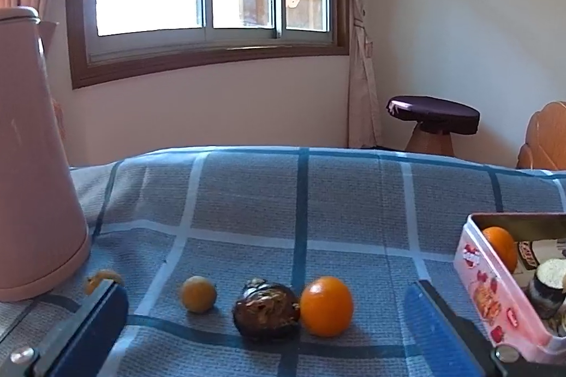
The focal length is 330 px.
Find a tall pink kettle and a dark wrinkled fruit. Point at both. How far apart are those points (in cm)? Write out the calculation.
Tall pink kettle: at (11, 217), depth ≈ 20.4 cm
Dark wrinkled fruit: at (266, 311), depth ≈ 19.4 cm
Difference across the image ≈ 20.3 cm
Depth difference = 20.4 - 19.4 = 1.0 cm
Distance = √(difference across the image² + depth difference²) = √(20.3² + 1.0²) = 20.3 cm
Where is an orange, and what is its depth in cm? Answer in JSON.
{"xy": [326, 301], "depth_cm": 19.4}
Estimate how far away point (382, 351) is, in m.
0.184
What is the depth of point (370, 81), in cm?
219.8
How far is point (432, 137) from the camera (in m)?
1.809
